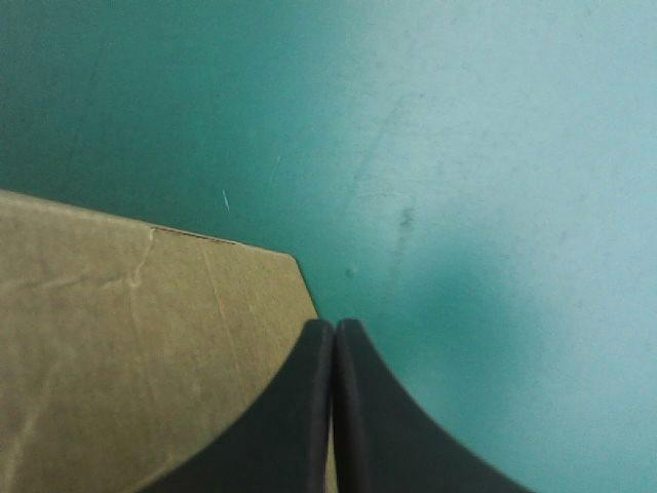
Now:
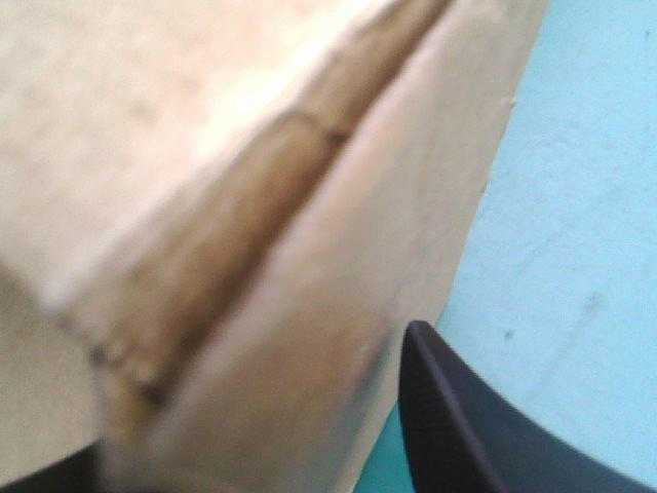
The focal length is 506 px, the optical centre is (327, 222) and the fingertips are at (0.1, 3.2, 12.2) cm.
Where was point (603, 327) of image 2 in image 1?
[419, 236]
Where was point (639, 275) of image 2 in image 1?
[437, 179]
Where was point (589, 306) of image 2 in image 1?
[404, 222]
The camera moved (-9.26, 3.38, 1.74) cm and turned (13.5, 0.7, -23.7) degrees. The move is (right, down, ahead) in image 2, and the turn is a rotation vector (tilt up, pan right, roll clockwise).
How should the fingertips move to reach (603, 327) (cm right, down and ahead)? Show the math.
In image 1: (419, 236)
Lens distortion: small
With the camera's turn undone = (419, 236) rotated by (-13.5, -0.7, 23.7) degrees = (378, 392)
Parallax in x = 378 - 603 = -225 px
Pixels from centre = 378 - 327 = 51 px
Depth = (focal length * move right - pixels from centre * move ahead) / parallax = (506 * (-9.26) - 51 * 1.74) / (-225) = (-4685.56 - 88.74) / (-225) = -4774.3 / (-225) = 21.2 cm
Right of the camera ~ 11.4 cm
Down from the camera ~ 4.3 cm
From the fingertips = (right, down, depth) - fingertips = (11.4, 4.3, 21.2) - (0.1, 3.2, 12.2) = (11.3, 1.1, 9.0) cm
Would the fingertips close on that exact spot? no
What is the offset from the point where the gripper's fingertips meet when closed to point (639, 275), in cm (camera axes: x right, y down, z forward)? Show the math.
In image 1: (437, 179)
Lens distortion: small
With the camera's turn undone = (437, 179) rotated by (-13.5, -0.7, 23.7) degrees = (416, 343)
Parallax in x = 416 - 639 = -223 px
Pixels from centre = 416 - 327 = 89 px
Depth = (focal length * move right - pixels from centre * move ahead) / parallax = (506 * (-9.26) - 89 * 1.74) / (-223) = (-4685.56 - 154.86) / (-223) = -4840.42 / (-223) = 21.7 cm
Right of the camera ~ 13.2 cm
Down from the camera ~ 2.3 cm
From the fingertips = (right, down, depth) - fingertips = (13.2, 2.3, 21.7) - (0.1, 3.2, 12.2) = (13.1, -0.9, 9.5) cm
Would the fingertips close on that exact spot? no
